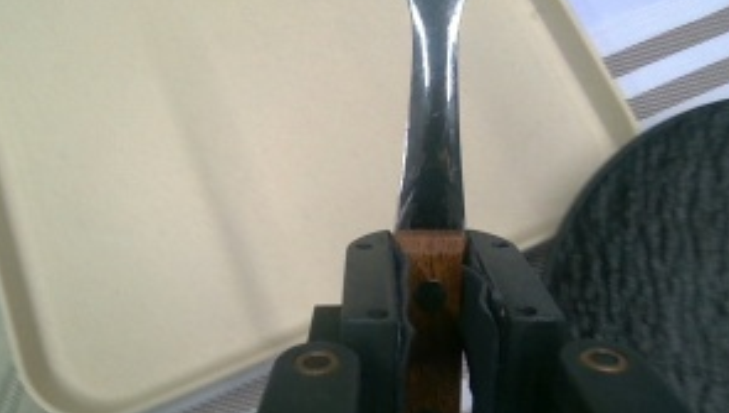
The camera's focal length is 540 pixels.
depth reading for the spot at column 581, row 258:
20.2 centimetres
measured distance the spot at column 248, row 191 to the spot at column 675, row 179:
17.7 centimetres
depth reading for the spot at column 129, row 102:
25.2 centimetres
